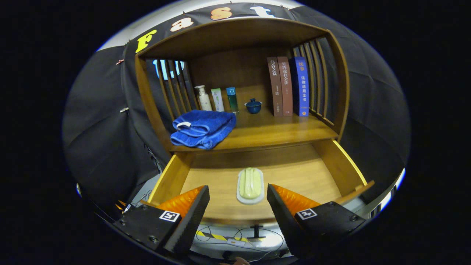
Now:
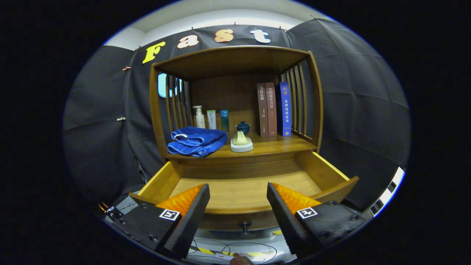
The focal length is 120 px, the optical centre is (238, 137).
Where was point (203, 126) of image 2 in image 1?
[208, 107]
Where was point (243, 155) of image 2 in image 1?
[254, 145]
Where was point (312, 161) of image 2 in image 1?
[331, 150]
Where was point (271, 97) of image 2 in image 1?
[285, 72]
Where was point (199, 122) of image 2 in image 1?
[204, 102]
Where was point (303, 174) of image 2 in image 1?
[320, 163]
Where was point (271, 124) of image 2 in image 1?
[285, 103]
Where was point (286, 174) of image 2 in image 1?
[302, 162]
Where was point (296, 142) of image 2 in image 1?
[314, 127]
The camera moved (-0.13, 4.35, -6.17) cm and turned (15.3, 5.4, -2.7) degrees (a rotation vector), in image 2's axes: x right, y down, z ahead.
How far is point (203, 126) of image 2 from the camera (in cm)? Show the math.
Same point in image 1: (208, 107)
Lens distortion: too large to triangulate
Depth by eye ≈ 58.7 cm
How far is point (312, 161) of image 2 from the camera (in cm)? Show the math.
Same point in image 1: (331, 150)
Lens distortion: too large to triangulate
Depth by eye ≈ 34.5 cm
